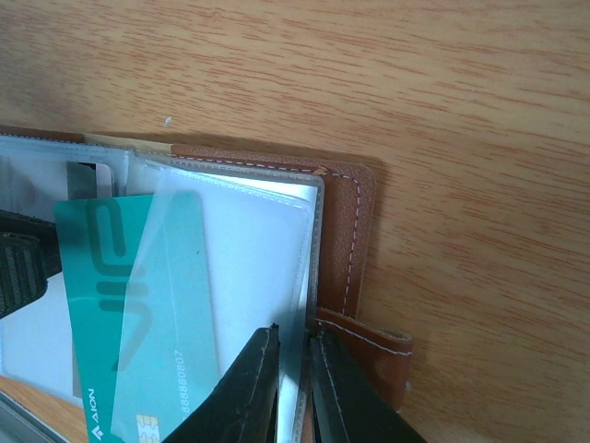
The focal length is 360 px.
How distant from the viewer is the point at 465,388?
0.293ft

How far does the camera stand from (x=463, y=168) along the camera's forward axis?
83mm

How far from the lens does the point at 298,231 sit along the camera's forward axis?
8.9cm

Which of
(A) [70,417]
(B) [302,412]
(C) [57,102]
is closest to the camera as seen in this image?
(B) [302,412]

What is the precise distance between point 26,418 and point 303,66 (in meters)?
0.194

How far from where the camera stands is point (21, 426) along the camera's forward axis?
6.67 inches

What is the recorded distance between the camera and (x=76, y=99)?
124 mm

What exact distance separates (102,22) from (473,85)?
0.370 ft

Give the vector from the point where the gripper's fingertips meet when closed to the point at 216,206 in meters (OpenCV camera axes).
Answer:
(-0.021, -0.037, 0.001)

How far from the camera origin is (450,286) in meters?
0.087

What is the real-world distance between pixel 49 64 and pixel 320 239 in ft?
0.380

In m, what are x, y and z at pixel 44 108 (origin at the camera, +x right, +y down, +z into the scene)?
(-0.090, -0.040, 0.131)

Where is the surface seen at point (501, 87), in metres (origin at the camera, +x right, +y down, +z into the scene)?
(0.045, -0.029, 0.078)

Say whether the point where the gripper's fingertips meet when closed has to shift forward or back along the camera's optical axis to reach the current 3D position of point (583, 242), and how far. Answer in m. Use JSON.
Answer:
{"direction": "back", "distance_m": 0.019}

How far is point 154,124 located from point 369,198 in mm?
71

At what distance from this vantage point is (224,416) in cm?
5.5

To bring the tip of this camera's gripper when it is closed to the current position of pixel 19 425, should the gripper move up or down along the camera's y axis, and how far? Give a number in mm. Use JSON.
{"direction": "down", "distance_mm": 64}

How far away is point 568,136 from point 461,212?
2.6 cm

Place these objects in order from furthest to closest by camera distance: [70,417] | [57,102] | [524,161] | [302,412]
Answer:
[70,417], [57,102], [302,412], [524,161]

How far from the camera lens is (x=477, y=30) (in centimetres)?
7.8

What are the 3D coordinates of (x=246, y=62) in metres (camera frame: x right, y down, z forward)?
(-0.013, -0.043, 0.099)

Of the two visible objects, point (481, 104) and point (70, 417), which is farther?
point (70, 417)

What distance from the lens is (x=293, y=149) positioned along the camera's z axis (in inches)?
3.84

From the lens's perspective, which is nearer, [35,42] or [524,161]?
[524,161]

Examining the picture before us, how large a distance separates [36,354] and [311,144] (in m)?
0.133

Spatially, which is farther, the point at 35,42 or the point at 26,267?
the point at 35,42

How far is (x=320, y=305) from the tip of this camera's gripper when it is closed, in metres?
0.013
